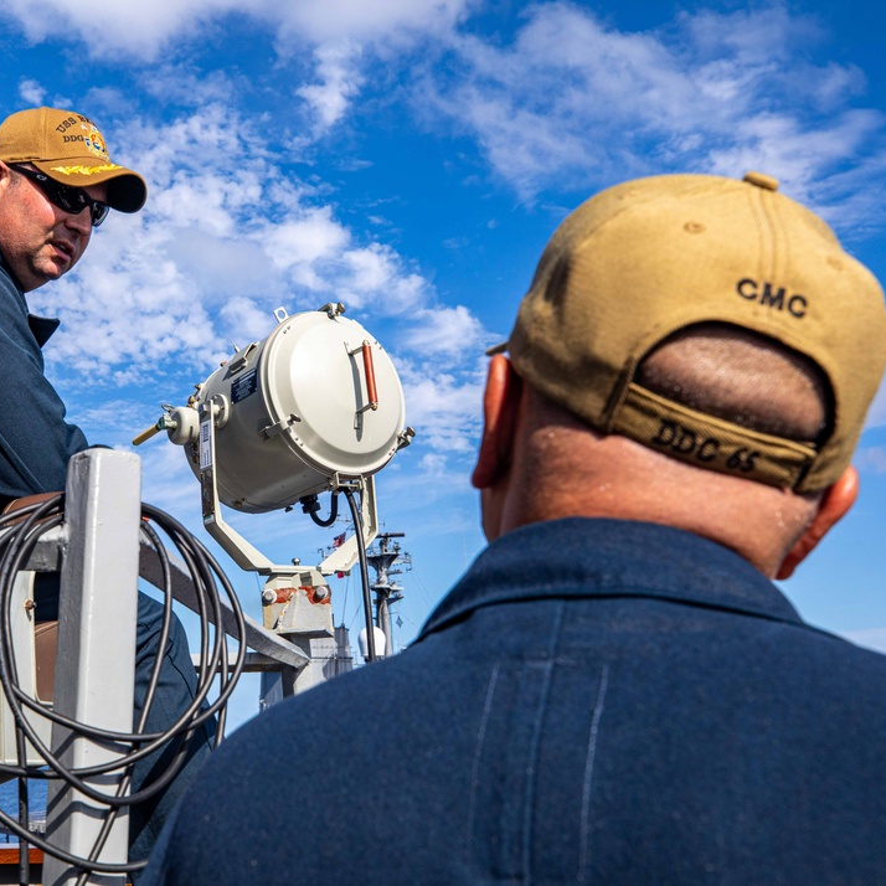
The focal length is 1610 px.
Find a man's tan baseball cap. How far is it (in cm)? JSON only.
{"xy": [67, 153], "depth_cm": 247.2}
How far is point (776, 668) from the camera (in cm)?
121.9
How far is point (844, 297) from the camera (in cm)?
131.1
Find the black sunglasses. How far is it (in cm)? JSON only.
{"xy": [66, 195], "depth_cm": 248.1}
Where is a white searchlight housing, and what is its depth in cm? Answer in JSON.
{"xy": [293, 434], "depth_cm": 343.2}
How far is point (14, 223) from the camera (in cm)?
246.6
